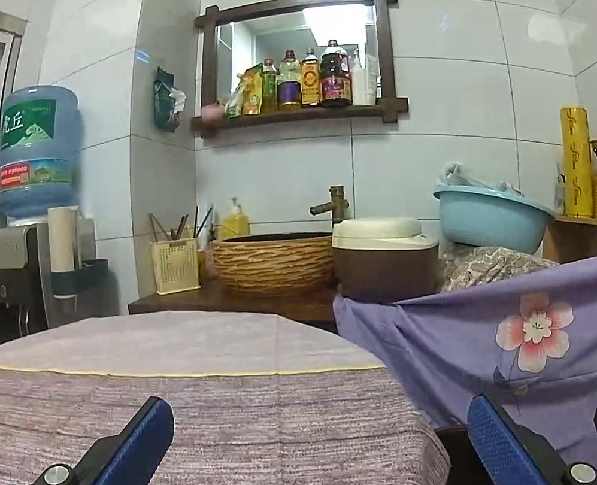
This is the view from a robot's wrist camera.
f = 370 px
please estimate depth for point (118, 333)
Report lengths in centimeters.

about 64.1 cm

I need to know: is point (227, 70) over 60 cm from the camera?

yes

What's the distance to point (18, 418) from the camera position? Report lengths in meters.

about 0.316 m

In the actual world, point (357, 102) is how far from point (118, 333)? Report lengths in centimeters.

about 97.8 cm

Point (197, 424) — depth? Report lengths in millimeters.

about 348 mm

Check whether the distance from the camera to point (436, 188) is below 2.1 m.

yes

